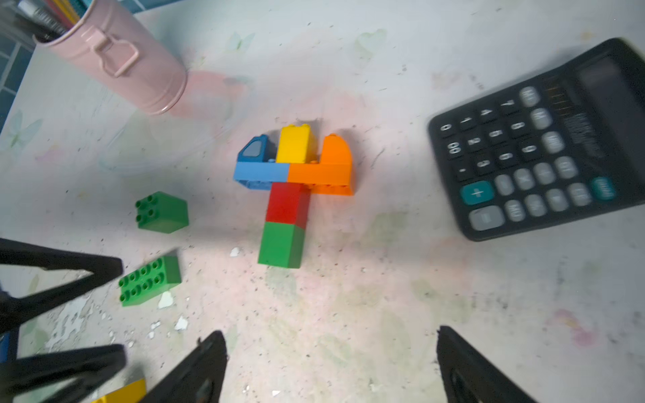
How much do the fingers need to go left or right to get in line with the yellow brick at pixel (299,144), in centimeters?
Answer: I'd say 3.0 centimetres left.
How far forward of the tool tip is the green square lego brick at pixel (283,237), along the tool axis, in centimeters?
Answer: Roughly 12.1 centimetres.
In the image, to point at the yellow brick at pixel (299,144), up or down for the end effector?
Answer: Should be up.
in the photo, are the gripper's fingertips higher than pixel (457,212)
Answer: No.
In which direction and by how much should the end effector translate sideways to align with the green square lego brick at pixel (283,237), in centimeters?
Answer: I'd say 4.2 centimetres left.
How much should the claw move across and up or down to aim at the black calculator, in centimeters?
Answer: Move 17.8 centimetres right and 4.5 centimetres up to align with the black calculator.
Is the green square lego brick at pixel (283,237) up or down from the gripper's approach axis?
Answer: In the gripper's frame, the vertical direction toward the green square lego brick at pixel (283,237) is down.
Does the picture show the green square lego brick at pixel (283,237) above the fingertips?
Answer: Yes.
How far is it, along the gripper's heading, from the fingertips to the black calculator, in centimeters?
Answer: That'd be 13.0 centimetres.
